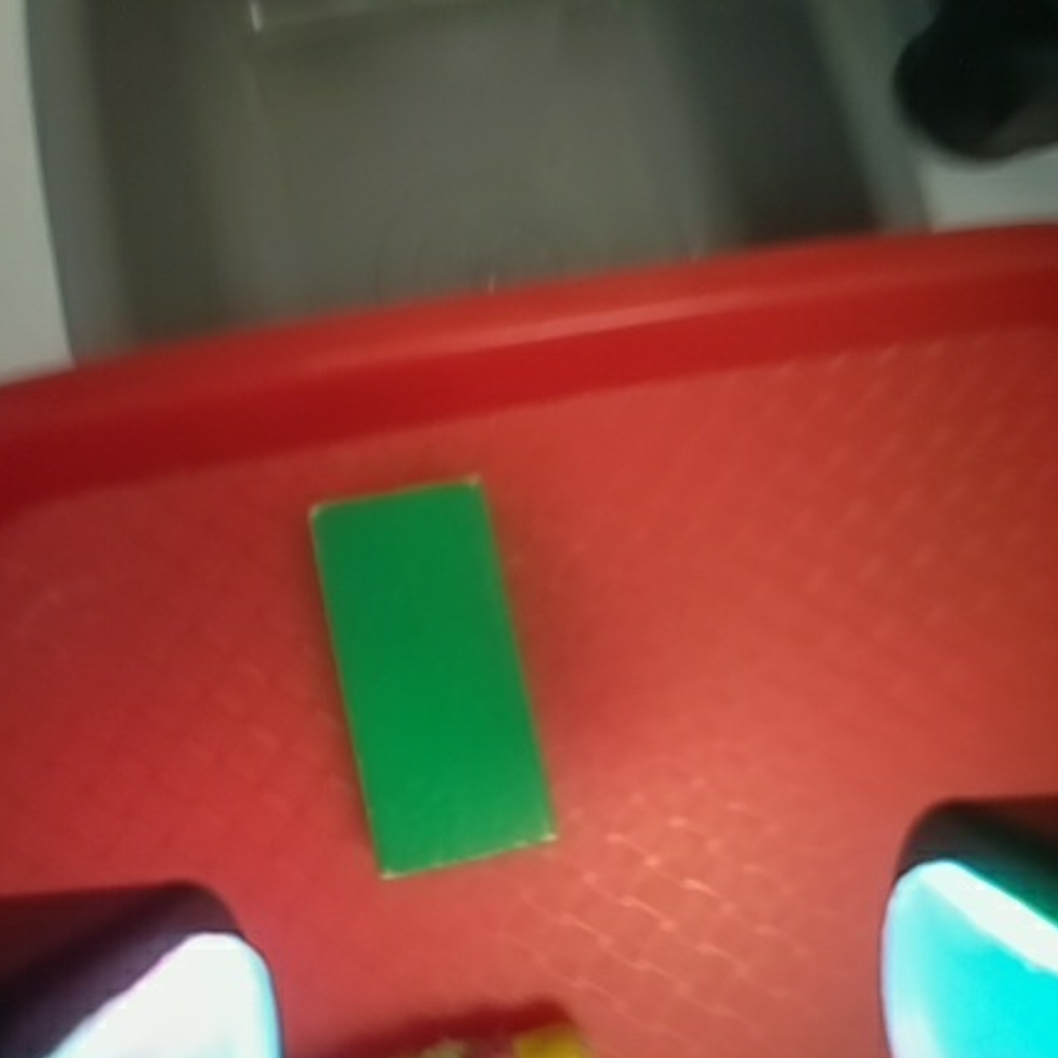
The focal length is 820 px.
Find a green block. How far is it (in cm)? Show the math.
Pixel: (431, 673)
Opposite edges: (393, 492), (469, 860)
Apparent span = sqrt((469 - 393)^2 + (860 - 492)^2) = 376 px
Physical span: about 6.1 cm
Depth = focal length * physical span / apparent span = 820 * 6.1 / 376 = 13.3 cm
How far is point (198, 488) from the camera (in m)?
0.140
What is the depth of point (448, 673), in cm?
13.3
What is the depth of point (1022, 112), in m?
0.153
